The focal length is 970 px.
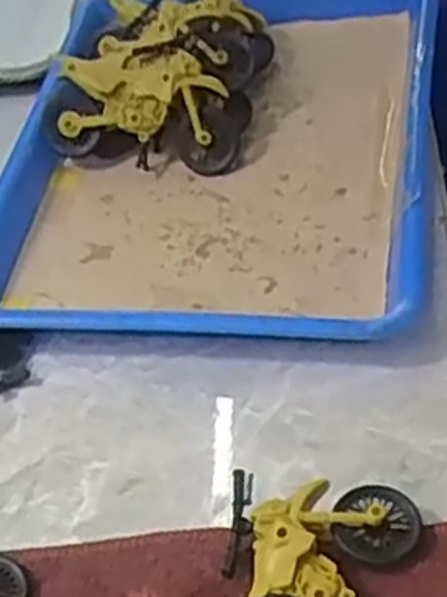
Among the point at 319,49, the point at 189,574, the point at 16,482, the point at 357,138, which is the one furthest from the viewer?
the point at 319,49

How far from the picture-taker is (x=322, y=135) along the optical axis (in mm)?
621

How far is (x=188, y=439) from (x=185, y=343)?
61 mm

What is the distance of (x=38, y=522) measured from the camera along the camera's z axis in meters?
0.444

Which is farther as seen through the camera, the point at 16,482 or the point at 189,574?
the point at 16,482

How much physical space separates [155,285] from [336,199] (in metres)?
0.118

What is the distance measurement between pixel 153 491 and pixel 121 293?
0.136m

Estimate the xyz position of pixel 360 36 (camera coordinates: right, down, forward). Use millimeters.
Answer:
(95, -179, 699)

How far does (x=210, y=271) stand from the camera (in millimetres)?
550

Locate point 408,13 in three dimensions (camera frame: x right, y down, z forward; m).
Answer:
(0.127, -0.192, 0.687)

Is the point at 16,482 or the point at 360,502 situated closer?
the point at 360,502

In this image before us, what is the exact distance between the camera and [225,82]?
1.998 feet

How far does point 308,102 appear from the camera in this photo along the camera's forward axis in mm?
651

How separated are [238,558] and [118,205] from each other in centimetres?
27.1

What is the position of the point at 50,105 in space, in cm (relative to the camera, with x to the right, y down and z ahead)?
(-10.6, -11.7, 62.4)

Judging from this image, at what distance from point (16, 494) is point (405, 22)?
425mm

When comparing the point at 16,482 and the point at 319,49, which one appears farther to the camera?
the point at 319,49

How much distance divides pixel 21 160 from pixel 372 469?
0.295 m

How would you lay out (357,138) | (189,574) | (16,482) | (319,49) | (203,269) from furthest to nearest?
(319,49) → (357,138) → (203,269) → (16,482) → (189,574)

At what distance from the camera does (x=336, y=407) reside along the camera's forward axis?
47.1 cm

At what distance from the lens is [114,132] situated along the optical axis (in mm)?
614

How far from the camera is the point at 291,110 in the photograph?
64.5 cm

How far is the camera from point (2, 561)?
419 millimetres
